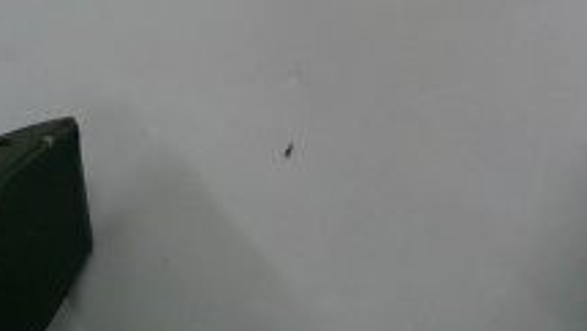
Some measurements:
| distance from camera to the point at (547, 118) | 10.4 centimeters. |
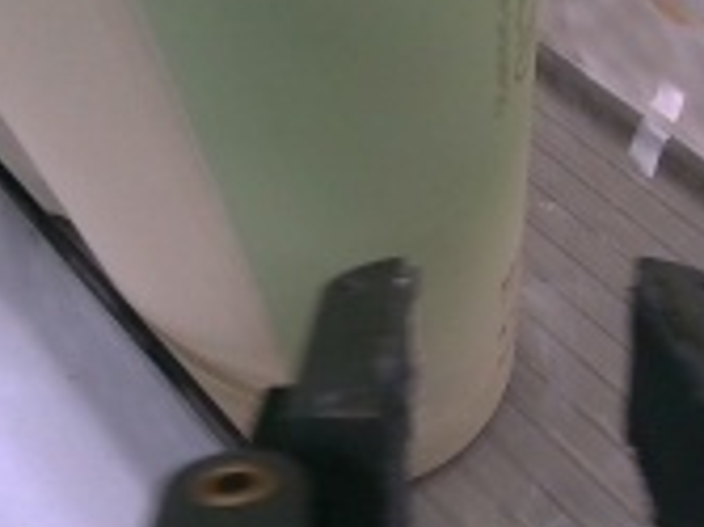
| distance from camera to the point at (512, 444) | 21.4 centimeters. |
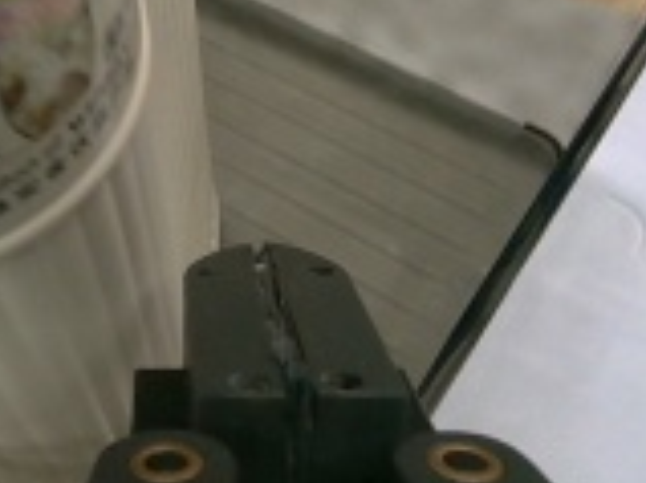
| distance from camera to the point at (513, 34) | 21.0 centimeters. |
